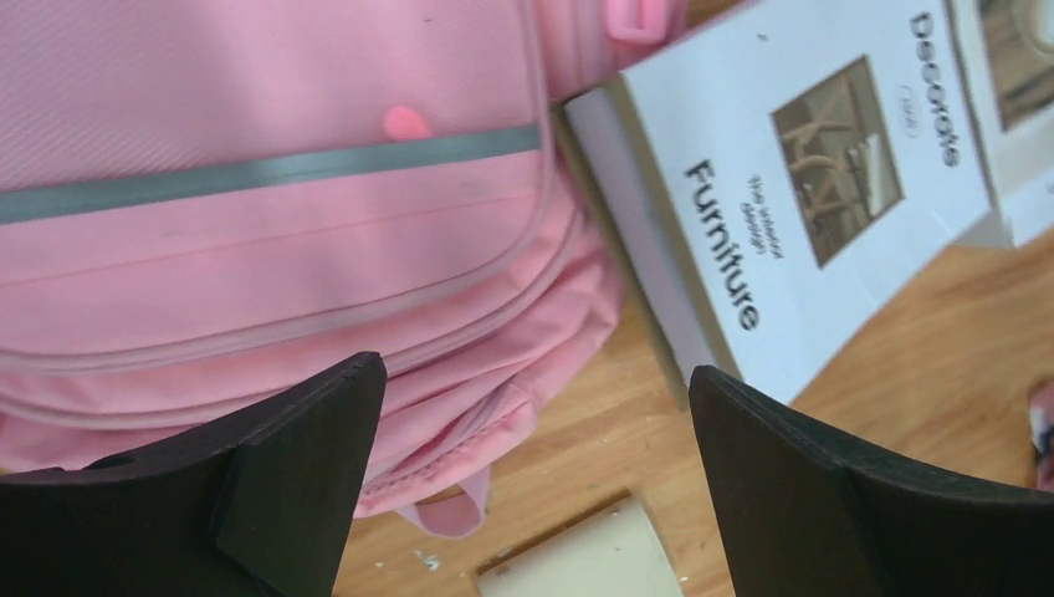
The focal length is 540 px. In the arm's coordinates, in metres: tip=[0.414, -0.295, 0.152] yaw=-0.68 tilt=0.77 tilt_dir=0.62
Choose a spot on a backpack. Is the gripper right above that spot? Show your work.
Backpack: at (249, 249)
Where the gripper would land: (487, 320)
Gap right in the image ~ -0.088 m
Gap up in the image ~ 0.031 m
Image right, in the arm's axes = (cos(yaw), sin(yaw)) = (cos(-0.68), sin(-0.68)) = (0.778, -0.629)
Image up, in the arm's axes = (-sin(yaw), cos(yaw)) = (0.629, 0.778)
Move = gap right * image right + gap up * image up = -0.088 * (0.778, -0.629) + 0.031 * (0.629, 0.778) = (-0.049, 0.079) m
Goal = tip + move = (0.414, -0.295) + (-0.049, 0.079) = (0.365, -0.216) m
Length of the move = sqrt((-0.049)**2 + 0.079**2) = 0.093 m
Lined up (within 0.02 m)? 0.093 >= 0.02, so no
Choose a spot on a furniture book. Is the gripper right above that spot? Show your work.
Furniture book: at (796, 213)
Where the gripper would land: (487, 320)
Gap right in the image ~ 0.132 m
Gap up in the image ~ 0.047 m
Image right, in the arm's axes = (cos(yaw), sin(yaw)) = (cos(-0.68), sin(-0.68)) = (0.778, -0.629)
Image up, in the arm's axes = (-sin(yaw), cos(yaw)) = (0.629, 0.778)
Move = gap right * image right + gap up * image up = 0.132 * (0.778, -0.629) + 0.047 * (0.629, 0.778) = (0.132, -0.046) m
Goal = tip + move = (0.414, -0.295) + (0.132, -0.046) = (0.546, -0.341) m
Length of the move = sqrt(0.132**2 + (-0.046)**2) = 0.140 m
Lined up (within 0.02 m)? 0.140 >= 0.02, so no
